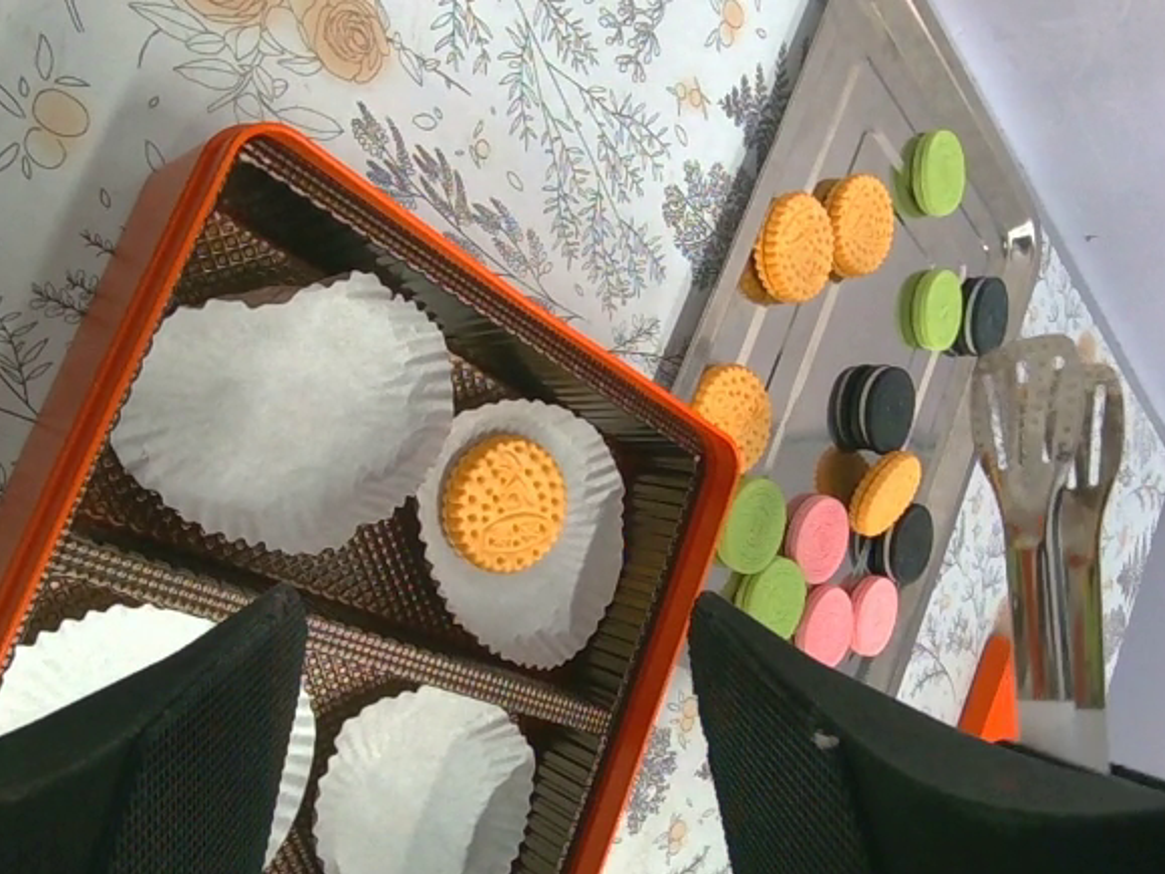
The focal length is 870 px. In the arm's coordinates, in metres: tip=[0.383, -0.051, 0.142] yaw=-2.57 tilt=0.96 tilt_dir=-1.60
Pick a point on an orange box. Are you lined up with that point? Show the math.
Orange box: at (260, 216)
Where the gripper would land if lowered straight down: (244, 517)
Error right in the image ≈ 0.007 m
Error up in the image ≈ 0.081 m
Image right, in the arm's axes = (cos(yaw), sin(yaw)) = (cos(-2.57), sin(-2.57)) = (-0.841, -0.541)
Image up, in the arm's axes = (-sin(yaw), cos(yaw)) = (0.541, -0.841)
Move = error right × image right + error up × image up = 0.007 × (-0.841, -0.541) + 0.081 × (0.541, -0.841) = (0.038, -0.072) m
New position = tip + move = (0.383, -0.051) + (0.038, -0.072) = (0.421, -0.123) m
Length of the move = √(0.038² + (-0.072)²) = 0.081 m
Lined up (within 0.02 m)? 0.081 ≥ 0.02, so no
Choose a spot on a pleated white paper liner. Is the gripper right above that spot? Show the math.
Pleated white paper liner: at (534, 609)
Where the gripper would land if lowered straight down: (244, 517)
Error right in the image ≈ 0.110 m
Error up in the image ≈ -0.046 m
Image right, in the arm's axes = (cos(yaw), sin(yaw)) = (cos(-2.57), sin(-2.57)) = (-0.841, -0.541)
Image up, in the arm's axes = (-sin(yaw), cos(yaw)) = (0.541, -0.841)
Move = error right × image right + error up × image up = 0.110 × (-0.841, -0.541) + (-0.046) × (0.541, -0.841) = (-0.117, -0.021) m
New position = tip + move = (0.383, -0.051) + (-0.117, -0.021) = (0.266, -0.072) m
Length of the move = √((-0.117)² + (-0.021)²) = 0.119 m
Lined up (within 0.02 m)? 0.119 ≥ 0.02, so no
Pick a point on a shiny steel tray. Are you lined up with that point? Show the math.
Shiny steel tray: at (882, 89)
Where the gripper would land if lowered straight down: (244, 517)
Error right in the image ≈ 0.336 m
Error up in the image ≈ 0.180 m
Image right, in the arm's axes = (cos(yaw), sin(yaw)) = (cos(-2.57), sin(-2.57)) = (-0.841, -0.541)
Image up, in the arm's axes = (-sin(yaw), cos(yaw)) = (0.541, -0.841)
Move = error right × image right + error up × image up = 0.336 × (-0.841, -0.541) + 0.180 × (0.541, -0.841) = (-0.185, -0.333) m
New position = tip + move = (0.383, -0.051) + (-0.185, -0.333) = (0.198, -0.384) m
Length of the move = √((-0.185)² + (-0.333)²) = 0.381 m
Lined up (within 0.02 m)? 0.381 ≥ 0.02, so no
